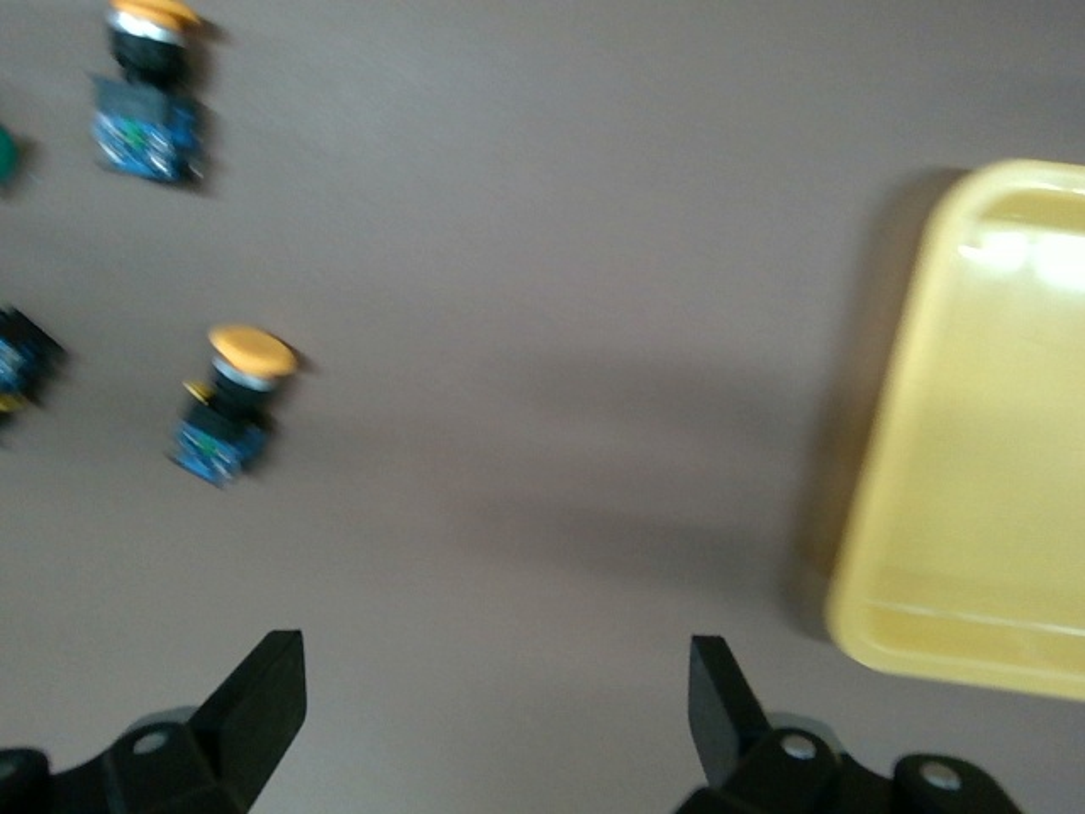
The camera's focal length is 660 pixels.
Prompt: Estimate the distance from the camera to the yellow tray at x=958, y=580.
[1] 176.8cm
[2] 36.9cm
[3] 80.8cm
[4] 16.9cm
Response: 2

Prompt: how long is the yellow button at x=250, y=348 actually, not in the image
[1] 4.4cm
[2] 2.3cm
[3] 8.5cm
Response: 1

